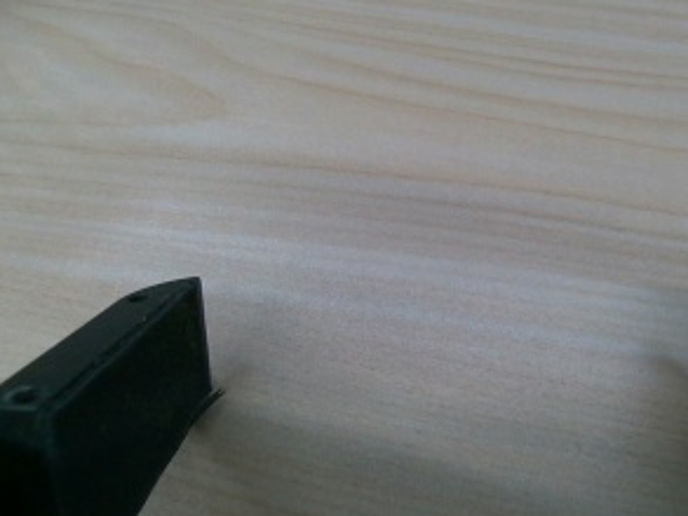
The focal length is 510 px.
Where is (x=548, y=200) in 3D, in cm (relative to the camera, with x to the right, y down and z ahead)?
(4.6, -1.3, 11.1)

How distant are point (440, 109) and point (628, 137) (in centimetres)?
4.6

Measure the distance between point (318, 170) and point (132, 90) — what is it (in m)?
0.06

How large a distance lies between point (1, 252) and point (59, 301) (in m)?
0.02

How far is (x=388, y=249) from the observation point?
0.362ft

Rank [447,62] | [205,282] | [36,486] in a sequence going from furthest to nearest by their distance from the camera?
[447,62]
[205,282]
[36,486]

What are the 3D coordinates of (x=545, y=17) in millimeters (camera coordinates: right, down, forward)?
(56, -67, 136)

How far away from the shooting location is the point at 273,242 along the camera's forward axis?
114 millimetres

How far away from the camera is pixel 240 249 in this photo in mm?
114

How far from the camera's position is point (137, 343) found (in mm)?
67

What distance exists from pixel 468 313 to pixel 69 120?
11.0 centimetres

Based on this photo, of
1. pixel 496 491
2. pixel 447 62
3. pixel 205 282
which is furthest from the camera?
pixel 447 62

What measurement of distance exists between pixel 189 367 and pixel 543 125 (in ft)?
0.32

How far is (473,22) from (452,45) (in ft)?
0.04

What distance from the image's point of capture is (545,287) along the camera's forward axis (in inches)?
4.03

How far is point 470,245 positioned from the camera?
10.8cm

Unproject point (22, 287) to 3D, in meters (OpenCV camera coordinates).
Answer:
(-0.068, 0.006, 0.116)

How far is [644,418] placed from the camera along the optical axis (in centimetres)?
8.9

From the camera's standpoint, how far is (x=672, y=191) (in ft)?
0.36

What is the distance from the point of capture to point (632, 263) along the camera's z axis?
10.2 centimetres

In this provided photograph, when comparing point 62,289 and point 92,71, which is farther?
point 92,71

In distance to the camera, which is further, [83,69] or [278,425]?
[83,69]

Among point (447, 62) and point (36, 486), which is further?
point (447, 62)
